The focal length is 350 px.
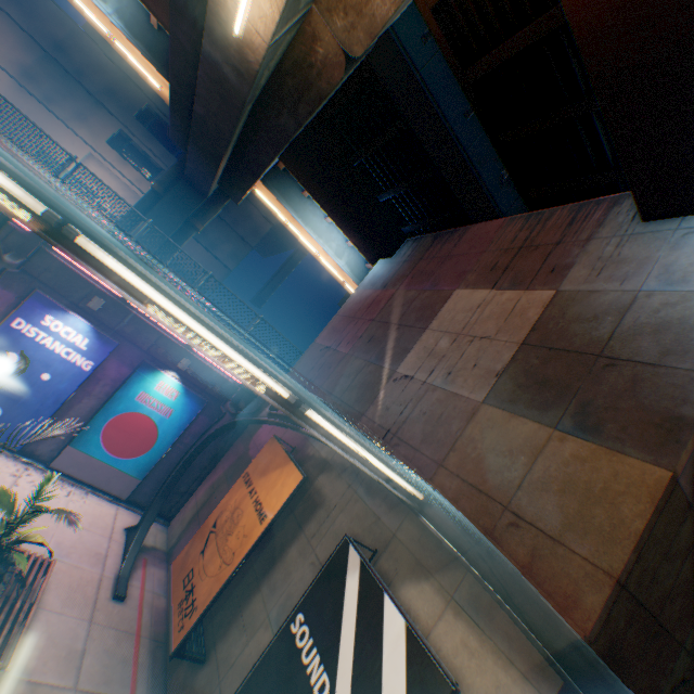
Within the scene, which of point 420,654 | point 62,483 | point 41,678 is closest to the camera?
point 420,654

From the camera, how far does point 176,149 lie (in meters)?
29.7

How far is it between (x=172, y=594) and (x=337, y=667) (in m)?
5.84

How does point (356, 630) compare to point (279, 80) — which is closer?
point (356, 630)

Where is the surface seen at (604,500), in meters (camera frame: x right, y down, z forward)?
(3.40, 2.02, 4.58)

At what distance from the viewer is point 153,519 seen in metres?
10.9

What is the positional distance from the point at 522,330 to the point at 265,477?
714 centimetres

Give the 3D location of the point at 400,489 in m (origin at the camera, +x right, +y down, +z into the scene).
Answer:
(0.67, 1.78, 4.32)

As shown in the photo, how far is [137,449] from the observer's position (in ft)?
40.1

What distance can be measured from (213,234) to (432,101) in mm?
25217

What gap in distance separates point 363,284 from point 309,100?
23.5 feet

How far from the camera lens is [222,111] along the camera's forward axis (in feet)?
36.2

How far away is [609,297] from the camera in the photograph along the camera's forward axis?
646cm

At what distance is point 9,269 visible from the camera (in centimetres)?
906

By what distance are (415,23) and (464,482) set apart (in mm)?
12607

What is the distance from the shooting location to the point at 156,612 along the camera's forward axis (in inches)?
369

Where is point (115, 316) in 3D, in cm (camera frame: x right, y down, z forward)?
(-765, -102, 1146)

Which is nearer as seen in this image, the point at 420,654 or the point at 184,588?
the point at 420,654

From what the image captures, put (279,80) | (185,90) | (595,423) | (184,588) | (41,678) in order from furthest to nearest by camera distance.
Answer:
(185,90)
(279,80)
(184,588)
(41,678)
(595,423)

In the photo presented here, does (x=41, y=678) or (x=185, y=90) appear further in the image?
(x=185, y=90)

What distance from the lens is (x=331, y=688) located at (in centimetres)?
457

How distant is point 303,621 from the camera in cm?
549

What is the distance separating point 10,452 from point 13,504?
20.3 feet
